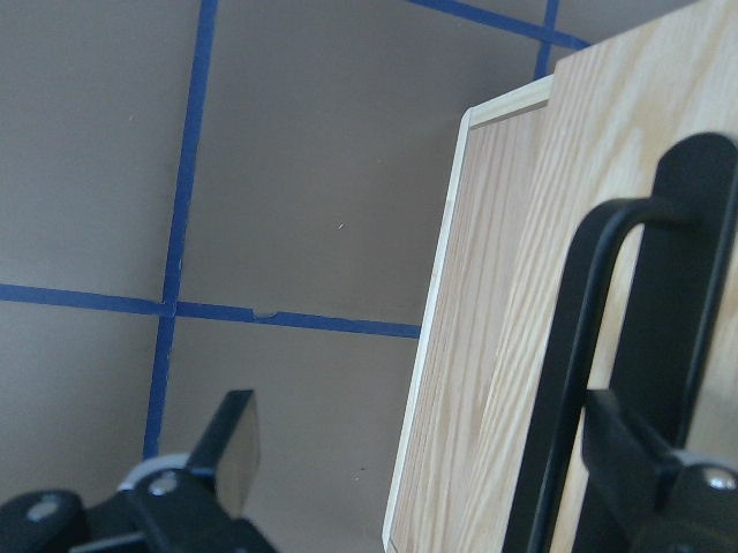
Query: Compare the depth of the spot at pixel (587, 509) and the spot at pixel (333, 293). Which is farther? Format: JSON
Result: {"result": "spot at pixel (333, 293)"}
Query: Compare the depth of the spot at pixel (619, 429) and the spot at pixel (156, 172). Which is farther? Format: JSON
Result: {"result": "spot at pixel (156, 172)"}
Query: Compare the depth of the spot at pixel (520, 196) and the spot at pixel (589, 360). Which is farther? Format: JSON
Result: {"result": "spot at pixel (520, 196)"}
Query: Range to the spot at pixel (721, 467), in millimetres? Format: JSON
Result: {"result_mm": 104}
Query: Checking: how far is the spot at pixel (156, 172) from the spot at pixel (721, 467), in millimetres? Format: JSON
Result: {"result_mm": 330}
